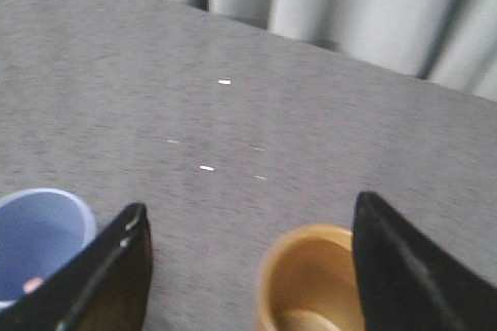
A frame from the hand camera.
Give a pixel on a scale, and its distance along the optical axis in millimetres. Can't see any scale.
